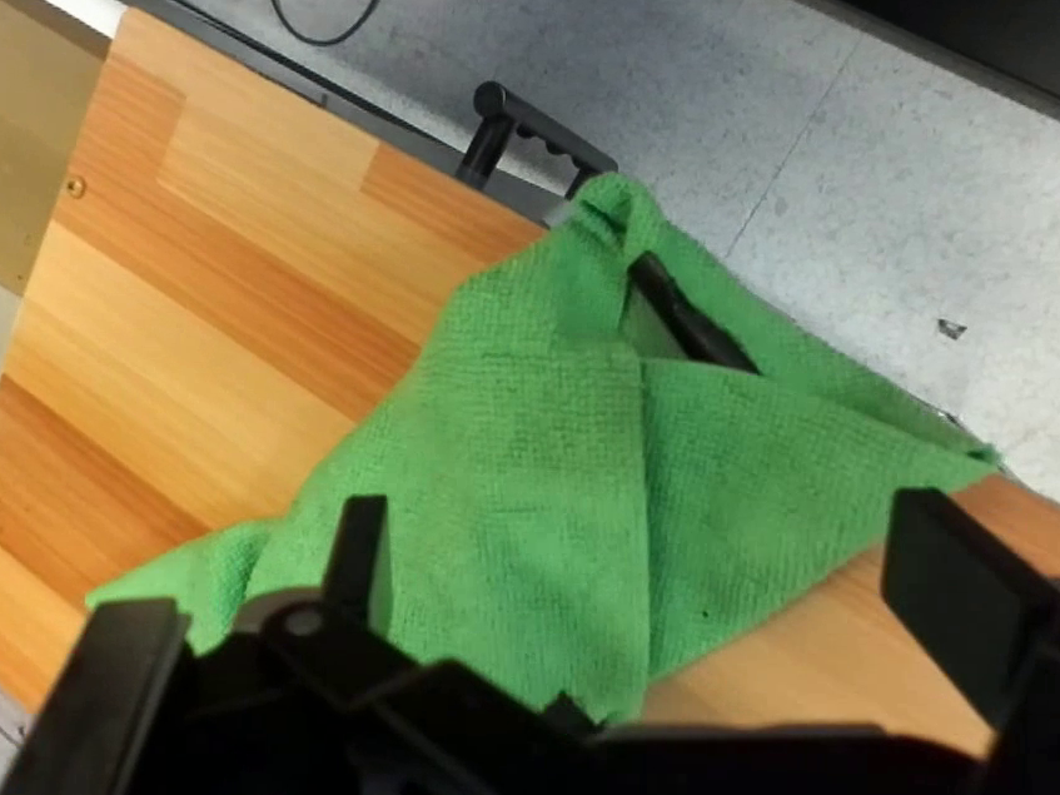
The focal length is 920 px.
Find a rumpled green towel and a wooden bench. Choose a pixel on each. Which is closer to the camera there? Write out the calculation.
Rumpled green towel: at (522, 475), depth ≈ 23.3 cm
Wooden bench: at (225, 311), depth ≈ 29.2 cm
Depths: 23.3 < 29.2
Answer: rumpled green towel
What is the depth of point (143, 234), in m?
0.303
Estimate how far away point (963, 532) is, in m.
0.131
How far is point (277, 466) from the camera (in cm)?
28.9
